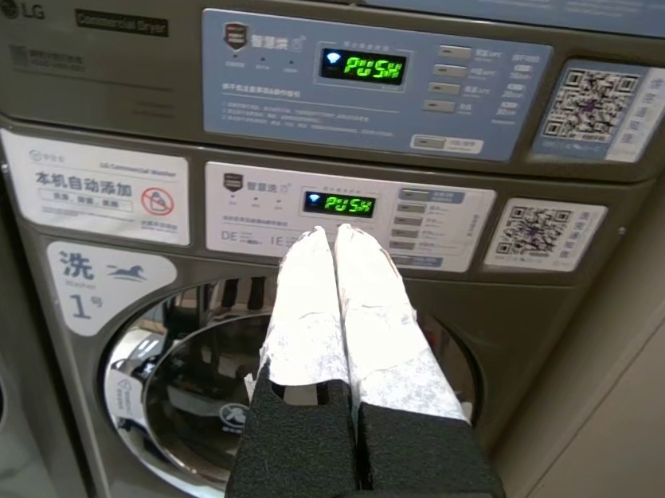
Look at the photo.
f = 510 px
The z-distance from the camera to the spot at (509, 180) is 511 mm.
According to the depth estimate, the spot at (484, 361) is 692 mm from the camera.
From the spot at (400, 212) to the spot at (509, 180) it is 105 mm.
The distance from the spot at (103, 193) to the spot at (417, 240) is 323 mm.
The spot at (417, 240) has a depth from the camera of 548 mm.
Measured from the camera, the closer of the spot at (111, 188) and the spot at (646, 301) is the spot at (111, 188).
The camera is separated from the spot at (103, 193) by 508 mm.
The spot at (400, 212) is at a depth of 524 mm.
